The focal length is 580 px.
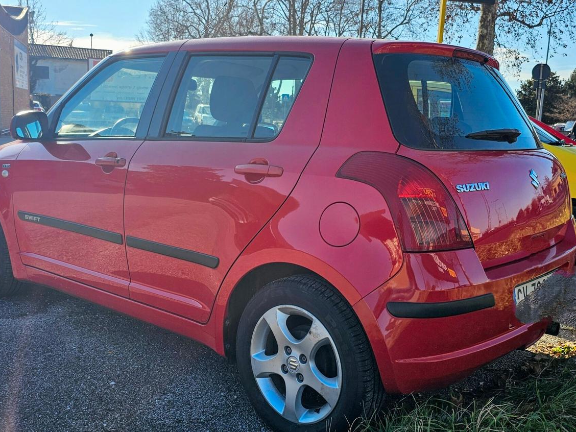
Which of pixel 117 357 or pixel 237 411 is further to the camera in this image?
pixel 117 357

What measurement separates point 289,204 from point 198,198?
22.0 inches

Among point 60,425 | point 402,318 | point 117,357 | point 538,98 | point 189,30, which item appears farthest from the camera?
point 189,30

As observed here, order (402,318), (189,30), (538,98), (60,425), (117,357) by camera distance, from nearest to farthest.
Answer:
(402,318)
(60,425)
(117,357)
(538,98)
(189,30)

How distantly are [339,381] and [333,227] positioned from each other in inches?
25.2

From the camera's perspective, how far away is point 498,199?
8.11 feet

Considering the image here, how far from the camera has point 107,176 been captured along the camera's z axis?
3.31 meters

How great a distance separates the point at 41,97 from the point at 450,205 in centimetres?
4799

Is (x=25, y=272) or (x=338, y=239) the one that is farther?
(x=25, y=272)

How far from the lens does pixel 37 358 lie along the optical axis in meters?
3.34

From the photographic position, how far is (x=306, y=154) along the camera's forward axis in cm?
257

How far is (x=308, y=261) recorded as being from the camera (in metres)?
2.41

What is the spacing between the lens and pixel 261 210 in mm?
2606

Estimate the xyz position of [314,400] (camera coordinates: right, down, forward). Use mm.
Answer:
(123, 846, 2662)

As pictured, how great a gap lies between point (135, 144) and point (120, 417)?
4.79 feet

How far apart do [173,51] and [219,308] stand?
1535mm

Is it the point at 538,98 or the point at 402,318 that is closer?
the point at 402,318

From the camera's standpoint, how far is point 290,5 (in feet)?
110

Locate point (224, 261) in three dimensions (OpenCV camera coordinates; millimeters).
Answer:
(-300, 215, 2756)

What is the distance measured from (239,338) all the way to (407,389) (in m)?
0.82

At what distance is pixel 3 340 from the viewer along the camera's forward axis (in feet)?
11.7

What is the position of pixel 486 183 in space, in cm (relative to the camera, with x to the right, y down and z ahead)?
(83, -14, 245)

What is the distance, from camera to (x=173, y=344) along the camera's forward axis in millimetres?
3626
